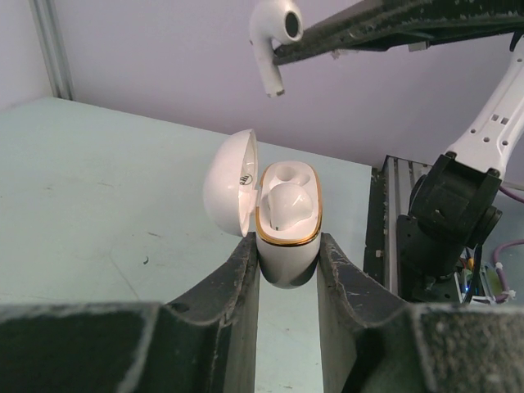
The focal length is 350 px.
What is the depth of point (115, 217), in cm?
46.3
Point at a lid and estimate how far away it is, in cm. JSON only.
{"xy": [231, 176], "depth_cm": 10.9}
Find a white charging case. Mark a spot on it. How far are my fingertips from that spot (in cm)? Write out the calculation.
Where the fingertips would meet: at (292, 239), depth ≈ 14.9 cm
White charging case: at (284, 204), depth ≈ 11.3 cm
Forward = object depth − fingertip depth = 11.3 − 14.9 = -3.6 cm
Right of the fingertips ≈ -0.2 cm
Down from the fingertips ≈ -1.5 cm
Total distance = √(forward² + right² + down²) = √((-3.6)² + (-0.2)² + (-1.5)²) = 3.9 cm
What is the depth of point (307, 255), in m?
0.12
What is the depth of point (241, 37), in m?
0.65
